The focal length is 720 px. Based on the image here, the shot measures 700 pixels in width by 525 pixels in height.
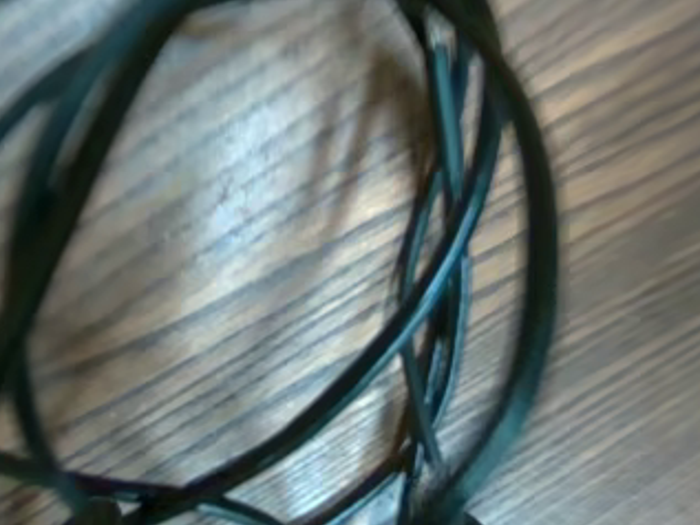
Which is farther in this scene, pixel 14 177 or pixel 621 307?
pixel 621 307

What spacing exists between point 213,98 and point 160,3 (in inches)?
1.00

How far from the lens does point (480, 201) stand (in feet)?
0.643

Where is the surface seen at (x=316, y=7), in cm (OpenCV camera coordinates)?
(-0.9, -6.5, 18.4)

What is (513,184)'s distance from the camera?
0.207m

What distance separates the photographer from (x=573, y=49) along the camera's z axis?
0.208 metres

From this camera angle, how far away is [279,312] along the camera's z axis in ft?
0.621

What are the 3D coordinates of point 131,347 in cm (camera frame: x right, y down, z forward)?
(-5.6, 2.2, 17.8)

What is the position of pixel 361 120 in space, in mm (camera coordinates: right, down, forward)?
(2, -37, 191)

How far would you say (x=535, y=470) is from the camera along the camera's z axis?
220 mm

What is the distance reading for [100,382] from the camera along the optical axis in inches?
6.94

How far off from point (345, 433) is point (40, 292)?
89 mm

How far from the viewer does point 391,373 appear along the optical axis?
0.661 feet

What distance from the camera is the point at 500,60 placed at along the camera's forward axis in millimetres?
190

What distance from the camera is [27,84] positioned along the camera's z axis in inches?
6.45

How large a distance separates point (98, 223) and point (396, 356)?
0.287 feet

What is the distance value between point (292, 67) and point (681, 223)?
128 millimetres

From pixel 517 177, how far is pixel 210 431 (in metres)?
0.110

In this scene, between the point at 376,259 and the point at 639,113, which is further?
the point at 639,113

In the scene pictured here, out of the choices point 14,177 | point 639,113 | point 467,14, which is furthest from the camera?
point 639,113

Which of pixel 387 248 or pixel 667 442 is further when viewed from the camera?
pixel 667 442

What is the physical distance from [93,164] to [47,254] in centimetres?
2.5

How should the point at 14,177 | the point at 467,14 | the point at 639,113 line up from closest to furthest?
the point at 14,177, the point at 467,14, the point at 639,113
